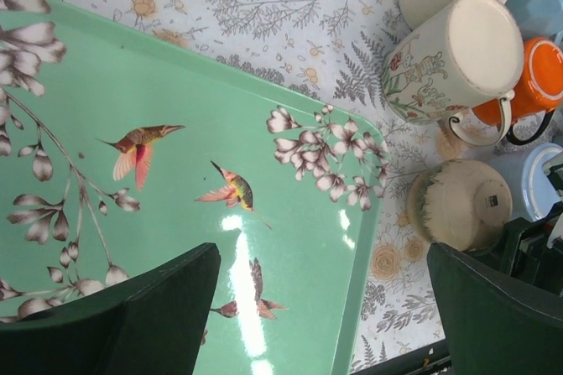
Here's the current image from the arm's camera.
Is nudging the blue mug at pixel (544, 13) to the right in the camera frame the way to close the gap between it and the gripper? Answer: No
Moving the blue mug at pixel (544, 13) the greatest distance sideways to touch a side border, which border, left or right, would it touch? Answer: Left
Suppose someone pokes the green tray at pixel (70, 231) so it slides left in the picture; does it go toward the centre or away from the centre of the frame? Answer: Away from the centre
